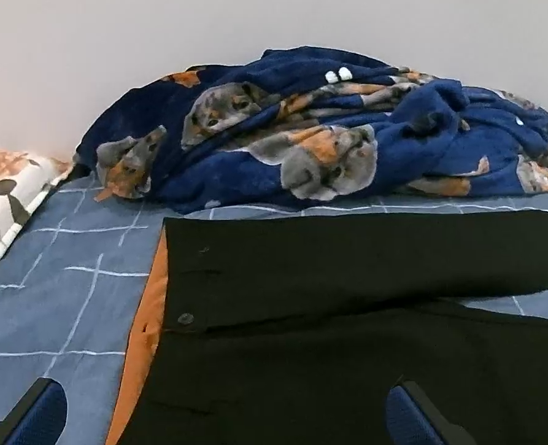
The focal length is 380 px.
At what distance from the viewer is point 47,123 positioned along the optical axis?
663mm

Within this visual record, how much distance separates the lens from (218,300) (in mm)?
369

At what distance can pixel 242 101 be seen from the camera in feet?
1.682

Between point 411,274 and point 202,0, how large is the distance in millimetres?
553

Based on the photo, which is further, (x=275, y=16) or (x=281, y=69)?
(x=275, y=16)

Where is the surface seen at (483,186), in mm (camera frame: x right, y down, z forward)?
(341, -68, 547)

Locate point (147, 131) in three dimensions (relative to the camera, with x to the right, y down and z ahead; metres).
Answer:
(-0.183, -0.140, 0.529)

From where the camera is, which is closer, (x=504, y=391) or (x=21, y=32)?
(x=504, y=391)

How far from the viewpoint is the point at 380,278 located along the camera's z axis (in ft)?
1.238

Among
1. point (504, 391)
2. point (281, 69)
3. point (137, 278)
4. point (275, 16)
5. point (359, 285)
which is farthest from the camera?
point (275, 16)

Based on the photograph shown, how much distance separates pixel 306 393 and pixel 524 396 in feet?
0.688

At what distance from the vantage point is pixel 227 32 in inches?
24.08

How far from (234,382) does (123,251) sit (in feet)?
0.859

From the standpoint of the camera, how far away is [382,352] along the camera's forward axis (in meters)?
0.308

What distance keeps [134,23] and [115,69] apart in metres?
0.097

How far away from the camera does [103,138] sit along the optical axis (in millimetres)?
562

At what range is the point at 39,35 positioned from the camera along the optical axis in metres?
0.569

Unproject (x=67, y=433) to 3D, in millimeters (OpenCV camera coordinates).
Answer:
(-170, 173, 244)

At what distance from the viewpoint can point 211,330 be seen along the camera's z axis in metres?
0.335

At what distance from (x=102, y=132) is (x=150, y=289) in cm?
32.5

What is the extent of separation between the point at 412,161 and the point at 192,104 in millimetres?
322

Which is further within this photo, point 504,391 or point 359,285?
point 359,285

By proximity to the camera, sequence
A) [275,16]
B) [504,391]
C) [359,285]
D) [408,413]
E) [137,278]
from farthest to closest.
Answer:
[275,16] > [137,278] > [359,285] > [504,391] > [408,413]
